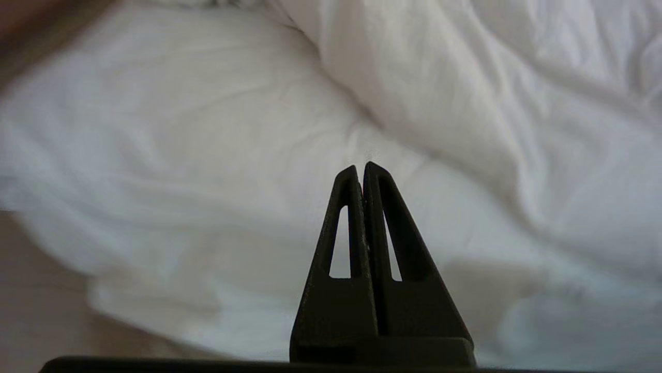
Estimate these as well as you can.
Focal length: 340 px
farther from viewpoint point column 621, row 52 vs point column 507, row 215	Point column 621, row 52.
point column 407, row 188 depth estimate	0.40 m.
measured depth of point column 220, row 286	0.45 m.
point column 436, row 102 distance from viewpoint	0.40 m.
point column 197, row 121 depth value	0.38 m.
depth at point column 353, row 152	0.41 m.
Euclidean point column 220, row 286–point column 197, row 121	0.22 m.
